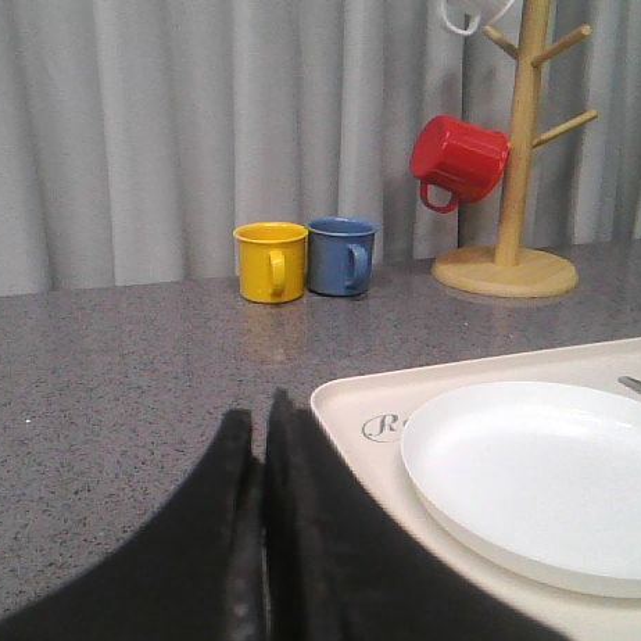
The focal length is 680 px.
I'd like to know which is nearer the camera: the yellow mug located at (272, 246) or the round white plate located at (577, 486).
round white plate

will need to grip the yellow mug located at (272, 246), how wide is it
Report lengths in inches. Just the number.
2.6

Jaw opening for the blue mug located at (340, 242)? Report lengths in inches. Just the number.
2.7

